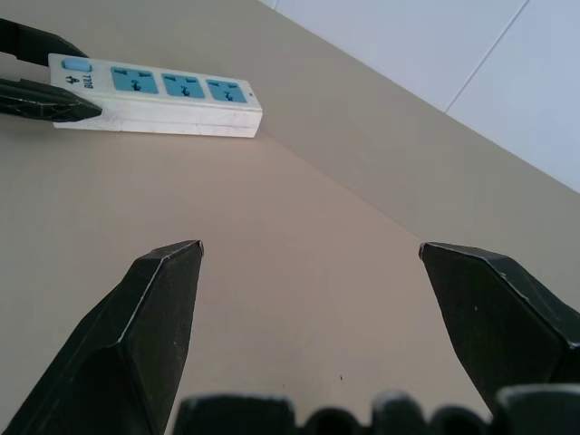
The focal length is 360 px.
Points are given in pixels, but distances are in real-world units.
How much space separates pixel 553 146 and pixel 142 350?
0.73 meters

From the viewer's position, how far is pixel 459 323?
0.274 feet

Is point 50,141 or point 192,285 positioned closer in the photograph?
point 192,285

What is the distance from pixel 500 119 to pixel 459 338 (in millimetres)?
654

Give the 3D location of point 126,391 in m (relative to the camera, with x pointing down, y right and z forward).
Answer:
(0.030, -0.027, 0.060)

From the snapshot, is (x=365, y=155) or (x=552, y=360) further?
(x=365, y=155)

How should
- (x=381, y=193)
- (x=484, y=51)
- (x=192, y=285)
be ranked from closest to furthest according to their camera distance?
1. (x=192, y=285)
2. (x=381, y=193)
3. (x=484, y=51)

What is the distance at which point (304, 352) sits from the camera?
9.18 inches

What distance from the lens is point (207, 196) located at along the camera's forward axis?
0.31m

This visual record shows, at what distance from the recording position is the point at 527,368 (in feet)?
0.21

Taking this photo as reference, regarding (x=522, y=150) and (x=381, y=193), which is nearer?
(x=381, y=193)

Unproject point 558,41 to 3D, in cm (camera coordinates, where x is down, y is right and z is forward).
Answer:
(-26.7, 41.5, 53.4)

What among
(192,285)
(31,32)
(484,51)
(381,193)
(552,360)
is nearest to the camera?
(552,360)

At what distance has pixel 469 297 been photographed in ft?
0.26

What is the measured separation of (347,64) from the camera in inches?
27.17

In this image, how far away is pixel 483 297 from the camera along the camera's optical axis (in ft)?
0.24

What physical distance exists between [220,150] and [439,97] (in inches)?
18.45

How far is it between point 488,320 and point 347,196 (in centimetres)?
30.8

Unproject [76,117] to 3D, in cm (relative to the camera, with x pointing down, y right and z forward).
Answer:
(-7.6, -15.9, 26.9)

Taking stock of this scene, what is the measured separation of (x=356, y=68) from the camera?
690 millimetres

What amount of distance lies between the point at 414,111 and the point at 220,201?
455 mm

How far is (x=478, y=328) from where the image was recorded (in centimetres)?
7.6

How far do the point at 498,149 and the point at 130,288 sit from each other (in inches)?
29.05
